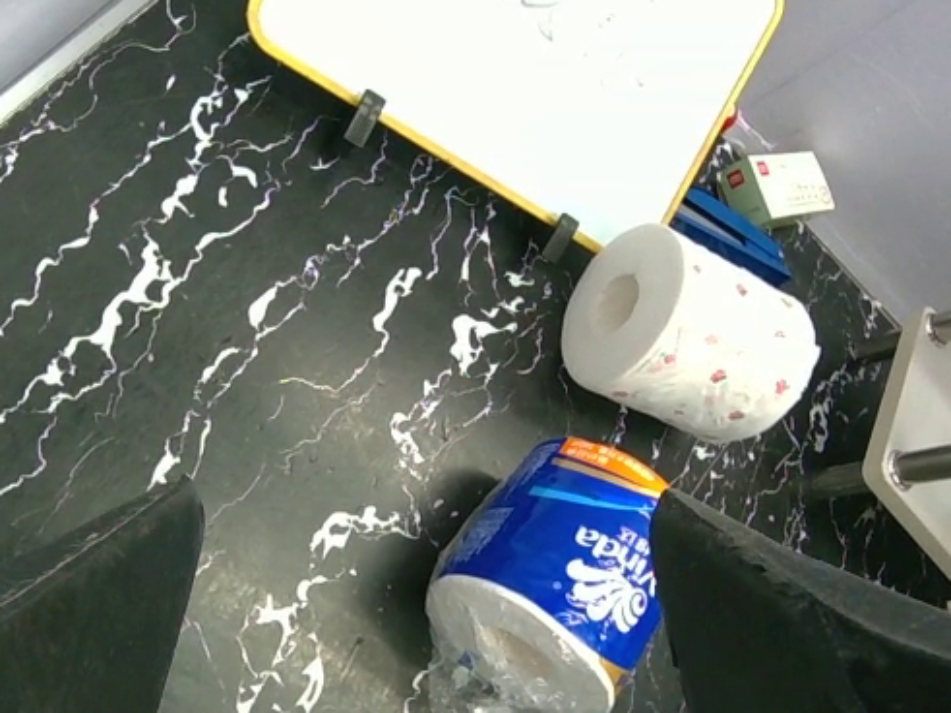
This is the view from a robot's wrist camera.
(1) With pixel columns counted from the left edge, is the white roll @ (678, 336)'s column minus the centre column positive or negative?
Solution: positive
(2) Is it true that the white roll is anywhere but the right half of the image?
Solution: no
